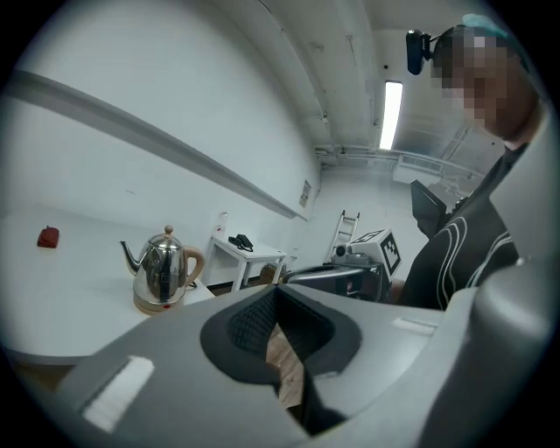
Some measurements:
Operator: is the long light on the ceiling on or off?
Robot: it's on
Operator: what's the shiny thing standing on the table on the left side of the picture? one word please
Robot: kettle
Operator: How much is the distance from the spot at (291, 191) to the spot at (402, 231), in m? Tell me briefly.
Robot: Best guess: 2.67m.
Operator: Checking: how far is the spot at (402, 231) from my camera right now, in m? Tell me briefly.
Robot: Roughly 2.35m from the viewpoint.
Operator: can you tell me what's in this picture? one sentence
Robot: a fisheye view over a gripper in a white room, with a shiny metal kettle and a small red object on a white table to the left and a person in dark clothes on the right.
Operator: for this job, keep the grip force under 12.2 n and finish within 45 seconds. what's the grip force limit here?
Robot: 12.2 n
Operator: Is it more than 2m from the camera to the spot at (248, 125)?
Robot: no
Operator: how far is the kettle at pixel (164, 271) from the spot at (359, 185) in real life
(in m) Tell me briefly.
Robot: Estimated: 3.70m.
